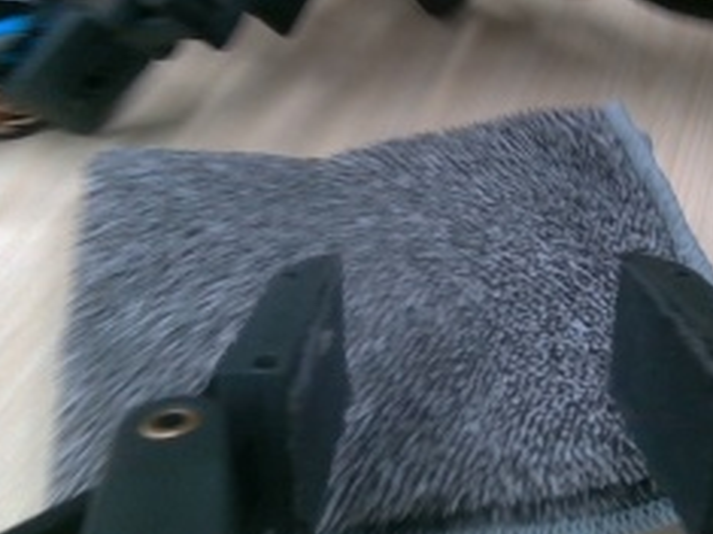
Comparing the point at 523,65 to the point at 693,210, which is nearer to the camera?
the point at 693,210

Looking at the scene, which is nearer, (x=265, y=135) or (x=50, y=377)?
(x=50, y=377)

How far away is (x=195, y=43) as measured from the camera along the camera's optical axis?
22.9 cm

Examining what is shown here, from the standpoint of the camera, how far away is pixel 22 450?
15.0 centimetres

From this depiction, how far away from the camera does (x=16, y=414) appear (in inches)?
6.08

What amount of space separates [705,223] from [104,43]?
0.588ft

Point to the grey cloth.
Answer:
[426, 295]

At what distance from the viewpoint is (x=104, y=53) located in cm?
18.1

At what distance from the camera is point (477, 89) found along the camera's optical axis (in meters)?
0.223

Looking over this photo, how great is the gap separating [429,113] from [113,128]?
0.098 m

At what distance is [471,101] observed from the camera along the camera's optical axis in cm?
21.9

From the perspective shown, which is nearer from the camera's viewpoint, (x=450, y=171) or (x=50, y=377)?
(x=50, y=377)

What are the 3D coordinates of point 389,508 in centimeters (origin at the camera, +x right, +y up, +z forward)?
(0.6, -4.3, 11.7)

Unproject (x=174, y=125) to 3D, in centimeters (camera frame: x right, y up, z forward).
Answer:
(-5.5, 4.3, 20.7)

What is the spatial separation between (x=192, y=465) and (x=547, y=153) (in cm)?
15.2

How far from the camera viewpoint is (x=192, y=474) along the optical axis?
0.063 m

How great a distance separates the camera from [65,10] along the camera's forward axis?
0.581 feet

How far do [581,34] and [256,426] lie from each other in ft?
0.729
